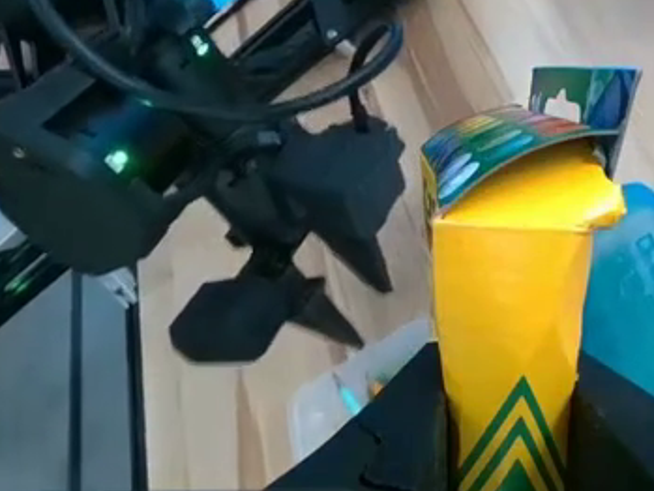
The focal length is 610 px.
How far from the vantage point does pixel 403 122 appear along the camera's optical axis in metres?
0.478

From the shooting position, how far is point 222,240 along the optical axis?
581mm

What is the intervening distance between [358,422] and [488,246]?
27mm

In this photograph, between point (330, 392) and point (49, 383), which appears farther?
point (49, 383)

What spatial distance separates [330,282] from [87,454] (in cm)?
211.3

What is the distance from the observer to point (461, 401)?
0.266 ft

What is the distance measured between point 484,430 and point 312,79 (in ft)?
1.723

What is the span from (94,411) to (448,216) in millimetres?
2482

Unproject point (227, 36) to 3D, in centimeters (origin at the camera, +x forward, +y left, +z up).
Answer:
(68.7, 10.1, 22.4)

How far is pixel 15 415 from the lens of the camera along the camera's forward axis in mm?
2708

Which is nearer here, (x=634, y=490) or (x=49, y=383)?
(x=634, y=490)

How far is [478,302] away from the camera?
78mm

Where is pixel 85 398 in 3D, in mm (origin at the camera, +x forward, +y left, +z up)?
(2416, 868, -565)

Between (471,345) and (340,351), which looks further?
(340,351)

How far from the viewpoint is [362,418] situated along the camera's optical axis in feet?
0.242

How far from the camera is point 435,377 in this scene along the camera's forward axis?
86 mm

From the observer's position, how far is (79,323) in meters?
2.616
